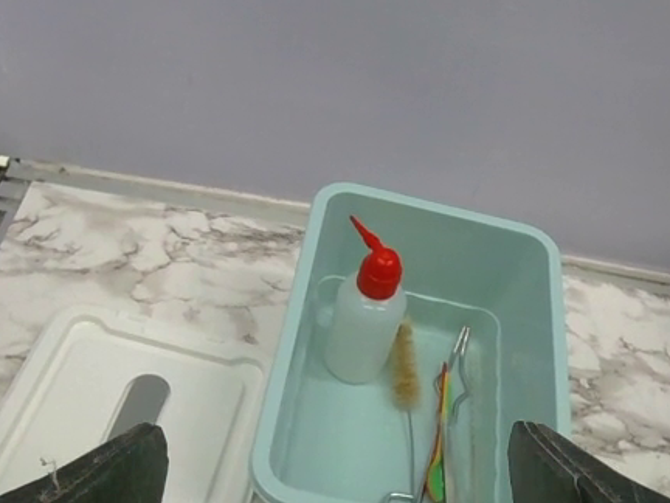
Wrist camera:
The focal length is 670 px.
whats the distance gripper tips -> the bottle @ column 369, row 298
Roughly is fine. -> 40 cm.
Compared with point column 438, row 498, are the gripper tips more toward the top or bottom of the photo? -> Top.
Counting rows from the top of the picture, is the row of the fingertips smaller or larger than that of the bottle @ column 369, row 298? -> Larger.
